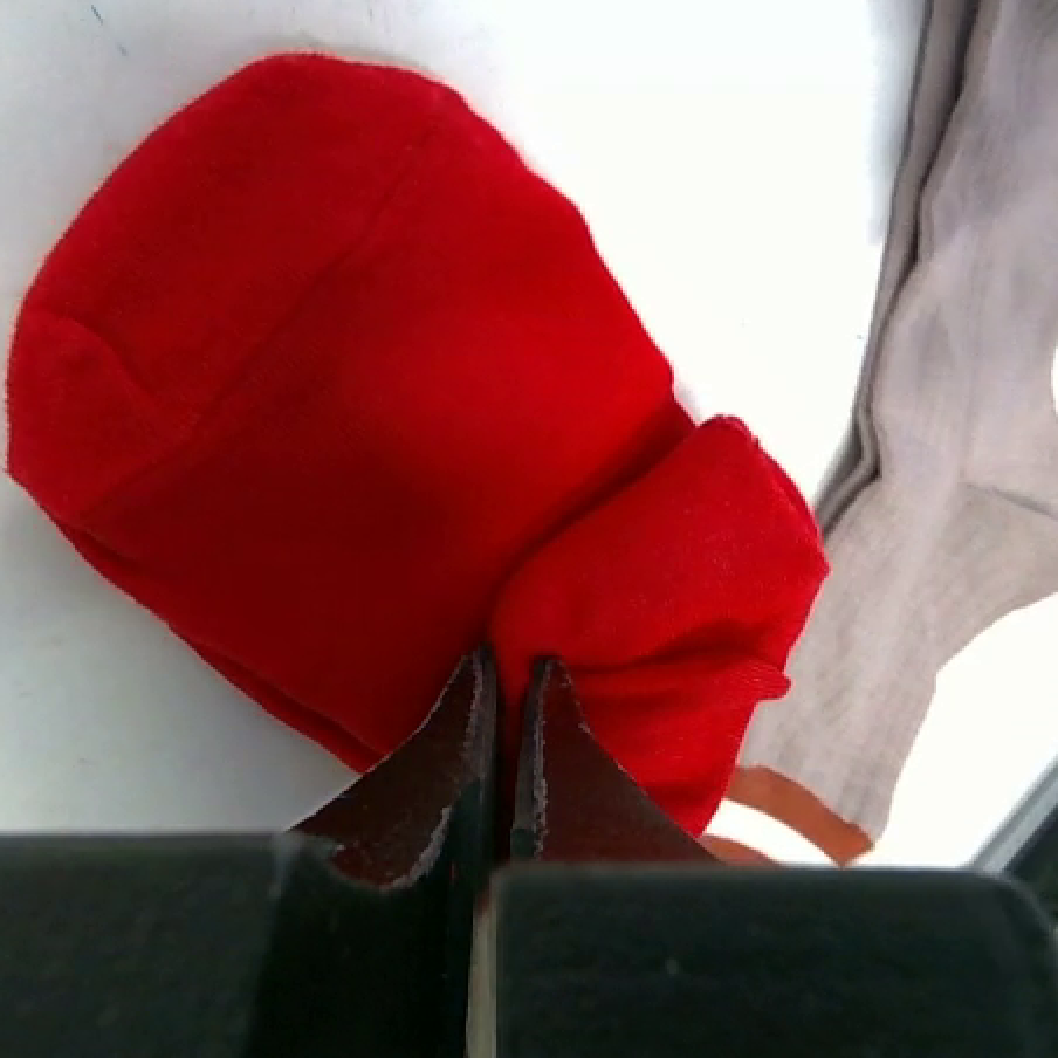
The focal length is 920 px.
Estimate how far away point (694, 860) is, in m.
0.077
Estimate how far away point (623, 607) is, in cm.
14.3
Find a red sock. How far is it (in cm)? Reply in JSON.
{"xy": [331, 361], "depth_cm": 12.4}
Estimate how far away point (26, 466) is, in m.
0.105
